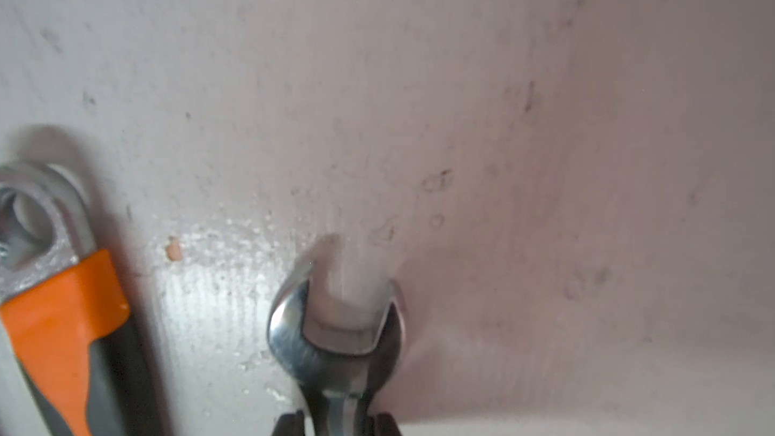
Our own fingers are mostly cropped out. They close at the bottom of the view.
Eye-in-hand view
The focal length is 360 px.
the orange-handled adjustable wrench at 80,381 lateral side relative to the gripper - Left.
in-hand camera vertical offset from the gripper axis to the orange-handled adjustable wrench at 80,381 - 2 cm up.
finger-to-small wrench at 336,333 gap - 3 cm.
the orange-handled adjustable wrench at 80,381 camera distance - 9 cm.
